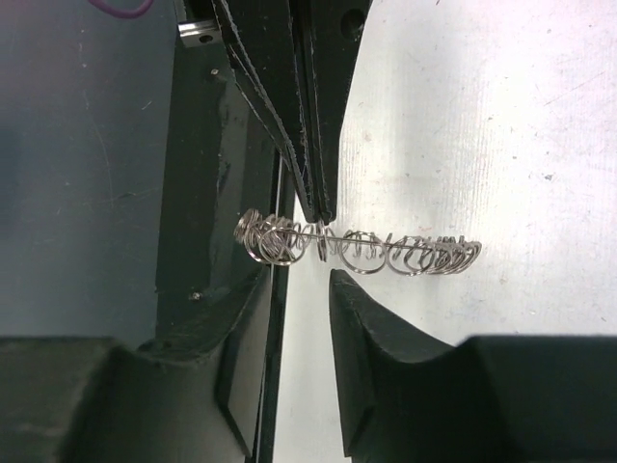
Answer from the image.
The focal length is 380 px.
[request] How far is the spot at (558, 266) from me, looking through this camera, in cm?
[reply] 30.8 centimetres
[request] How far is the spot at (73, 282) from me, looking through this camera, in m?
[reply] 0.466 metres
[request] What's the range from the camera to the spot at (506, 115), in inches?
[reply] 12.7 inches
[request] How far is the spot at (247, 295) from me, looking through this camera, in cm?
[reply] 11.1 centimetres
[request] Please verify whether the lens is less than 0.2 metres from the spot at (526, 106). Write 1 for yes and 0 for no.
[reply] 0
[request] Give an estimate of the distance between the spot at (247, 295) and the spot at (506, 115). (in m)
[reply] 0.308 metres
